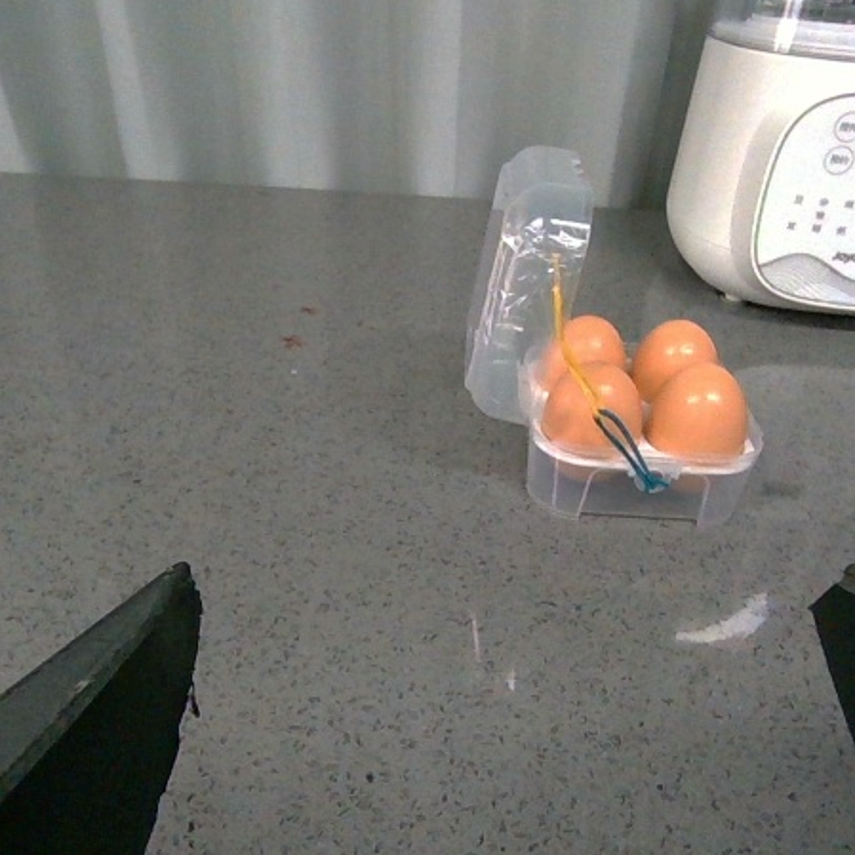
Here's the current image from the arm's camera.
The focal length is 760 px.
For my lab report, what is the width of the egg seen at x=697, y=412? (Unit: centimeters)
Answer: Approximately 3.9 centimetres.
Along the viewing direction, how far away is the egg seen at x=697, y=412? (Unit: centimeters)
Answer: Looks like 31.2 centimetres.
